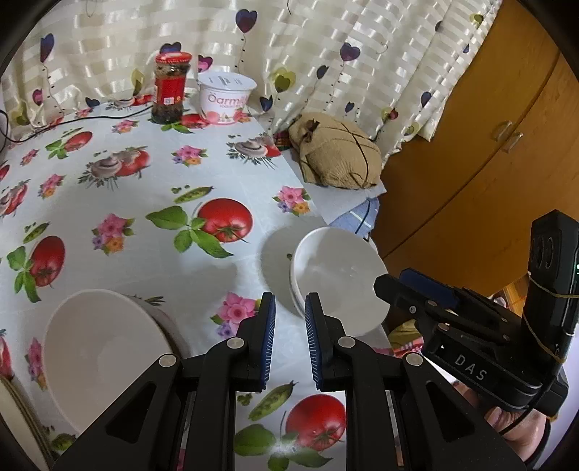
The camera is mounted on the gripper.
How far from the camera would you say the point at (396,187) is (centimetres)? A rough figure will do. That's 85 centimetres.
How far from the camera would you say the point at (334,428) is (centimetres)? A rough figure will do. That's 17 centimetres.
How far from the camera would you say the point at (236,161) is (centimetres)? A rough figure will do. That's 33 centimetres.
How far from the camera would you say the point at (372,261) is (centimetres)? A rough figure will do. That's 23 centimetres.
